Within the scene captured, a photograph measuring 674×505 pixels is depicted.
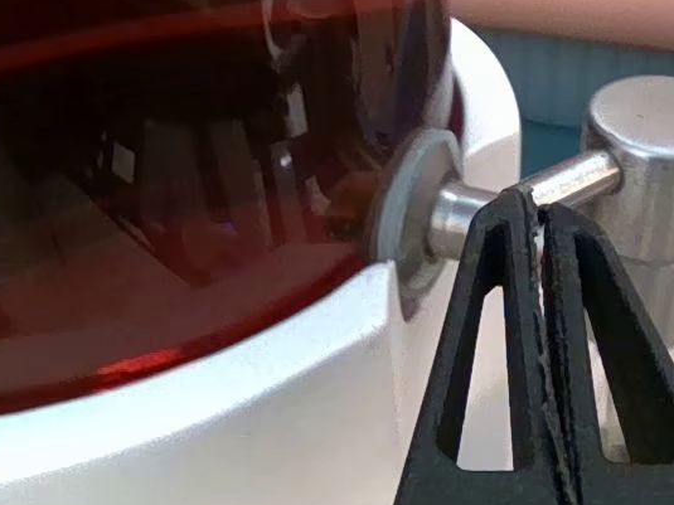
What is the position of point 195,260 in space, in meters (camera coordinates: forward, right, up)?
(0.129, -0.021, -0.001)

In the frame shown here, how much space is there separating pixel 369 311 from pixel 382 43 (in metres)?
0.045

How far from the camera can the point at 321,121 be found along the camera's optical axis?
13.1 centimetres

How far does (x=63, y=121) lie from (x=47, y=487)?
52 mm

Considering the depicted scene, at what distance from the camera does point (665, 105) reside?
0.412 feet

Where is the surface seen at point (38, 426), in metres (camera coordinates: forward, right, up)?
(0.124, -0.042, -0.025)

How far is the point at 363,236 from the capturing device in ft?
0.492

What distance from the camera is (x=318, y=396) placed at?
13.7 cm

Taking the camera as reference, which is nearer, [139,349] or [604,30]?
[139,349]

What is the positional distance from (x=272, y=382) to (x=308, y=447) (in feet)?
0.076

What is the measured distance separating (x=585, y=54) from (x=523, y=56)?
91 millimetres

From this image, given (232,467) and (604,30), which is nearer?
(232,467)

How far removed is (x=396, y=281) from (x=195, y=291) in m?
0.038

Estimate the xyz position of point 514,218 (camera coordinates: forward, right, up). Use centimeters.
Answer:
(11.4, 2.5, 0.5)

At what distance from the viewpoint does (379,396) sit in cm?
15.1

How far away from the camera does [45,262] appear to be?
0.123 meters

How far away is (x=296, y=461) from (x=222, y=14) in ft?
0.249

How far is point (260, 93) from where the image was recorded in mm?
122

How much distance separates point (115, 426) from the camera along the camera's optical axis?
0.123m

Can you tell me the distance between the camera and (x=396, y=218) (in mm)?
151
